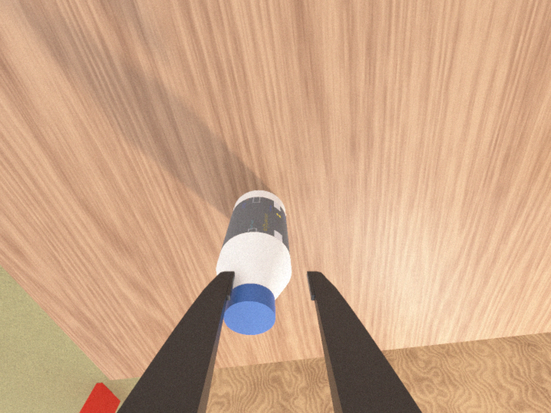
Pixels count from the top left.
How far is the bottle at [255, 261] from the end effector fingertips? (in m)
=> 0.012
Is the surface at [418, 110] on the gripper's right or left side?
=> right
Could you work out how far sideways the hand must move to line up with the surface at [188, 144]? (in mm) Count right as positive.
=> -73
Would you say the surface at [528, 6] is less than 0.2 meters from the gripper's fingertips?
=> nope
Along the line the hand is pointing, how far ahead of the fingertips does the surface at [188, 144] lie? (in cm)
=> 10.1
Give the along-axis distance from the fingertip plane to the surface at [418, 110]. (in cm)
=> 10.1
